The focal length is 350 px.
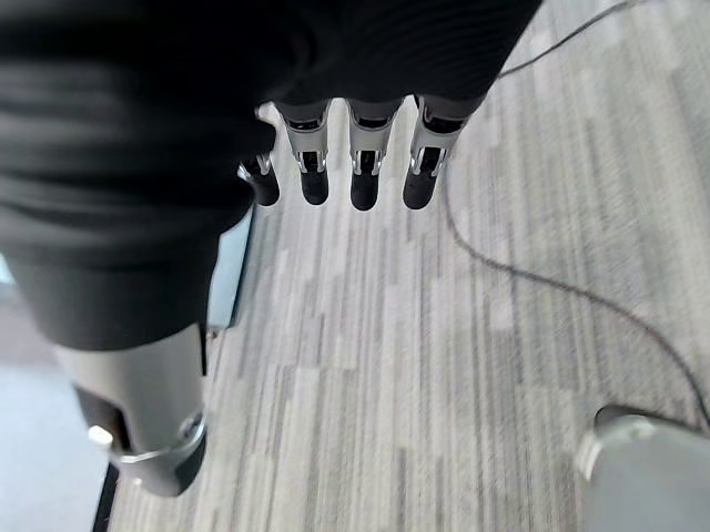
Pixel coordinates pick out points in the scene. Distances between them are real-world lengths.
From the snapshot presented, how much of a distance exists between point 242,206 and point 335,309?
2.727ft

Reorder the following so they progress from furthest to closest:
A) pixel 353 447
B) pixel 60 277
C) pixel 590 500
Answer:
pixel 353 447 → pixel 590 500 → pixel 60 277

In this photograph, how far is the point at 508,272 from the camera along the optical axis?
25.93 inches

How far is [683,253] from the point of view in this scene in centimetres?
51.3

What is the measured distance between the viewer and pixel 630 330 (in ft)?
1.726

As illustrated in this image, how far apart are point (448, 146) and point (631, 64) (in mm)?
791

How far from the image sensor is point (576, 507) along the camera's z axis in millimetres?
509

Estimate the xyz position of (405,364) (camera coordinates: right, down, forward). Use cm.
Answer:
(14.0, 17.2, 73.5)

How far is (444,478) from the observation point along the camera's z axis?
628 mm

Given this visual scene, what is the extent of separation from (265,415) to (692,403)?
84.9cm

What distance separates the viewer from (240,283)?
111.9 cm

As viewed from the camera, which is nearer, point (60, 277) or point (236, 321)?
point (60, 277)

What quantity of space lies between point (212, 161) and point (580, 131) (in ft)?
2.652

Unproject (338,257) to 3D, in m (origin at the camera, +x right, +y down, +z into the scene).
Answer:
(0.000, -0.067, 0.942)

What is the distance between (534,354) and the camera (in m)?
0.596

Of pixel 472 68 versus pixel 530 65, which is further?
pixel 530 65

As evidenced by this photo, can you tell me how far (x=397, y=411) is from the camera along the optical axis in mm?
717

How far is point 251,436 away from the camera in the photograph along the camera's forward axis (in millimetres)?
958

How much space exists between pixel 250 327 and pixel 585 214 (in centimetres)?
88.6

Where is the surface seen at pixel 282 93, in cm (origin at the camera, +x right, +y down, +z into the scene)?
(-1.1, -3.5, 6.5)

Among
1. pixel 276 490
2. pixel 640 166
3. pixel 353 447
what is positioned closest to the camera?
pixel 640 166

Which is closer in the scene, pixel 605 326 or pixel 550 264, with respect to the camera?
pixel 605 326

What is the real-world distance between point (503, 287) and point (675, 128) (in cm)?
36.7
